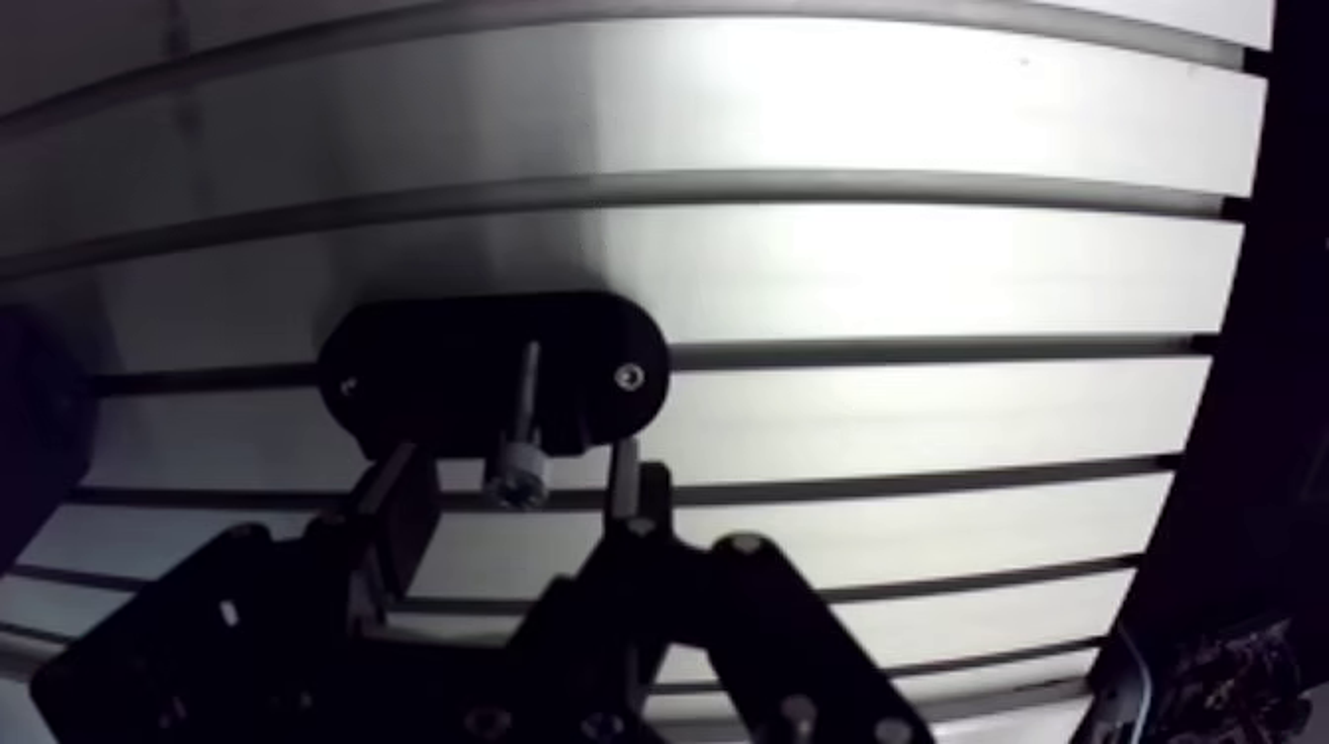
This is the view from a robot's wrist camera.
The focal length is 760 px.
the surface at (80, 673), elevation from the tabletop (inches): 5.6
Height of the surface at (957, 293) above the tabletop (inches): 0.0
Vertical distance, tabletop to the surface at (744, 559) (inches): 4.0
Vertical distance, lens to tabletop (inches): 7.6
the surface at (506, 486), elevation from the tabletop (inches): 2.2
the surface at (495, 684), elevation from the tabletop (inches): 5.4
